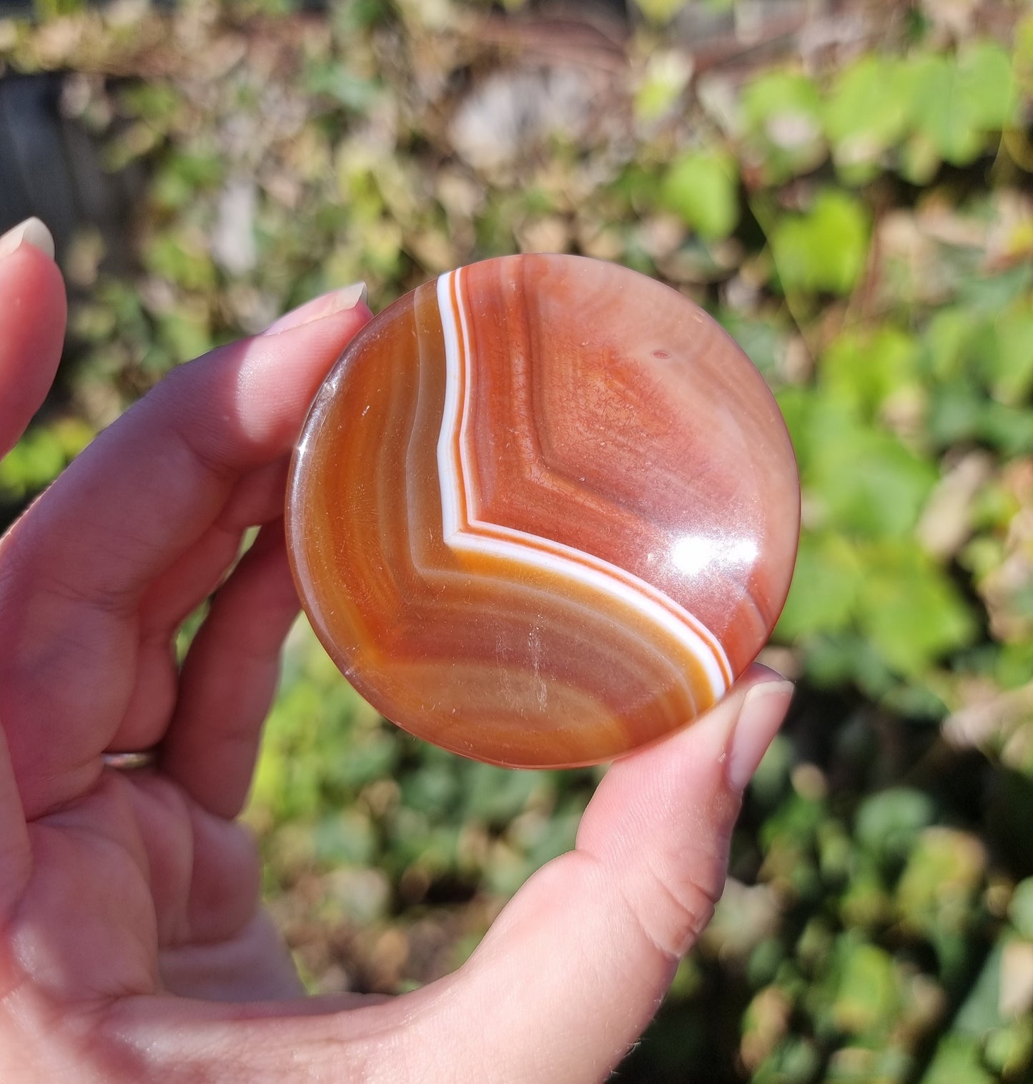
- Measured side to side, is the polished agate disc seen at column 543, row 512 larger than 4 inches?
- no
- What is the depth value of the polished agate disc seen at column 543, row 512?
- about 169 millimeters
